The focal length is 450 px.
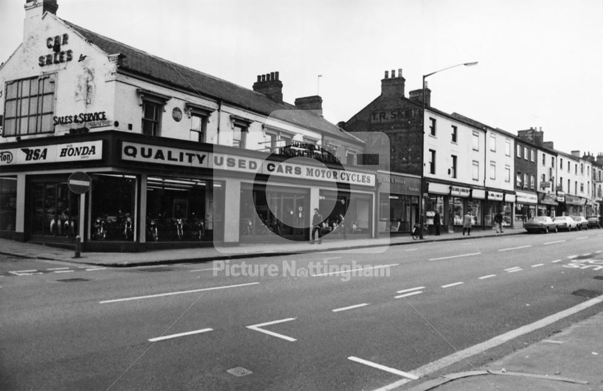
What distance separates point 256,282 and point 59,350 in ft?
19.3

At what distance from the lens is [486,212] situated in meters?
43.2

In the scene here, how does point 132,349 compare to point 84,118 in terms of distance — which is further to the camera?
point 84,118

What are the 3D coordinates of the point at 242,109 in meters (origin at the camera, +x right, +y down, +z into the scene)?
(-3.05, -4.44, 23.38)

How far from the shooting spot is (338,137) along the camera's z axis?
30922mm

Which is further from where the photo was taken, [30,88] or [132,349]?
[30,88]

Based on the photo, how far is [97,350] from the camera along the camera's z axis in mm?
5457

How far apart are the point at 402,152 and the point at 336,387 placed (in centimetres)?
3322

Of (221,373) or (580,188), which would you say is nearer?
(221,373)

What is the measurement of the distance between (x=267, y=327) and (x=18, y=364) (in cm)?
317

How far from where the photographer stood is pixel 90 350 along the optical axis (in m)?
5.47

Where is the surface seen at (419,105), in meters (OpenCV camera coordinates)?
(9.22, -7.03, 35.28)

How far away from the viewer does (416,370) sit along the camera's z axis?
520 cm

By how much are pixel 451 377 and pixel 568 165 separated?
65544 millimetres

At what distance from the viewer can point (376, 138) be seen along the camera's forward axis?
37688 millimetres

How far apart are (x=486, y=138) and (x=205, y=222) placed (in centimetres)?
3138

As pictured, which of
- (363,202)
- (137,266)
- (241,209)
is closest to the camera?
(137,266)

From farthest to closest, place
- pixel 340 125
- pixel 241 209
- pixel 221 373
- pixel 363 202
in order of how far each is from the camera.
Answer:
1. pixel 340 125
2. pixel 363 202
3. pixel 241 209
4. pixel 221 373

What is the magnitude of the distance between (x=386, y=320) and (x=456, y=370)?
2268mm

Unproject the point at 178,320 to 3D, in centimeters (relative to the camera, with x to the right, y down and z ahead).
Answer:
(-192, 195, 704)

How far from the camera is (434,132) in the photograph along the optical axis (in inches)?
1437

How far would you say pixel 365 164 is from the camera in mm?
34000

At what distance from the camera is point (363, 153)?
113ft
